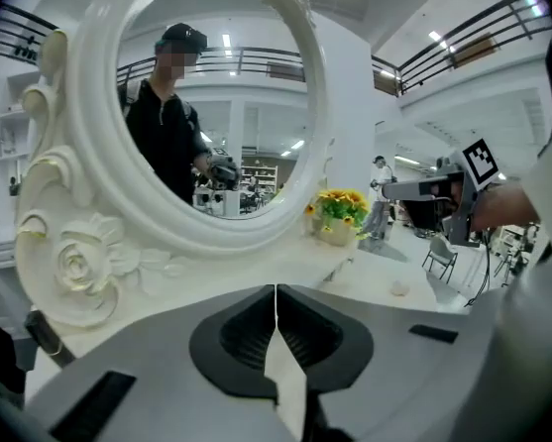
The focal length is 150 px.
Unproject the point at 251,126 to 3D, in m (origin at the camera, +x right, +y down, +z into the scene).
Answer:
(-0.487, -1.865, 2.613)

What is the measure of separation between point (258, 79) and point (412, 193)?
312.5 centimetres

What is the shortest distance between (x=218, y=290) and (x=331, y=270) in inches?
9.05

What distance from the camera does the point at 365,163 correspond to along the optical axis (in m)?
0.703

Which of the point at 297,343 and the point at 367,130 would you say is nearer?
the point at 297,343

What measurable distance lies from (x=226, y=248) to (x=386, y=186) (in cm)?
27.2

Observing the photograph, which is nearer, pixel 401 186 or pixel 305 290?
pixel 305 290

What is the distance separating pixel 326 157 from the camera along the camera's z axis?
41.9cm

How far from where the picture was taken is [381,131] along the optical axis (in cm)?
293.2

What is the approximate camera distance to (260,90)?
2.152 m

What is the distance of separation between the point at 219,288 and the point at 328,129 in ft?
1.573

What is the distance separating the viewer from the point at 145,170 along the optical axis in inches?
4.48

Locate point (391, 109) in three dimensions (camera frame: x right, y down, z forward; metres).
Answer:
(2.329, -2.192, 2.094)

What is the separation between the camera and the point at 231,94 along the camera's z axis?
6.936 feet

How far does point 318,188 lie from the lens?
1.391ft

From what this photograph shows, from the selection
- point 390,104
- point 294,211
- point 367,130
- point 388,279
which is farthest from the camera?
point 390,104

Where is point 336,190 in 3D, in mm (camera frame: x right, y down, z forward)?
(181, -89, 424)

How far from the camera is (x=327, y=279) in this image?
40.3 centimetres

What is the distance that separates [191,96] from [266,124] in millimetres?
1519

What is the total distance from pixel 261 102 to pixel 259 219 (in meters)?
2.995

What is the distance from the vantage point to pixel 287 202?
13.57 inches

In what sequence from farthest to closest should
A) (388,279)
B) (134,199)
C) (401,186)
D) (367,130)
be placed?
(367,130) → (388,279) → (401,186) → (134,199)

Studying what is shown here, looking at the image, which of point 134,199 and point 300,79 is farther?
point 300,79
